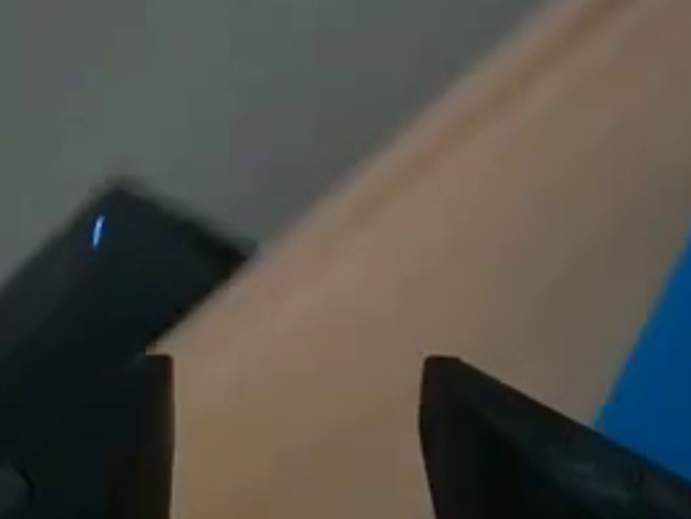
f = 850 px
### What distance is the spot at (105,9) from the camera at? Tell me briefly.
The camera sees the spot at (105,9) at a depth of 1.090 meters.

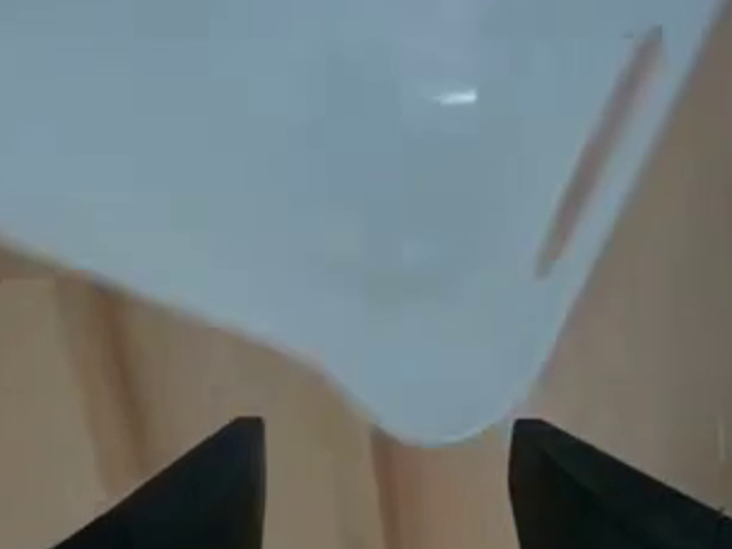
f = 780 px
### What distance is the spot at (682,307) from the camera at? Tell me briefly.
The camera sees the spot at (682,307) at a depth of 0.238 meters.

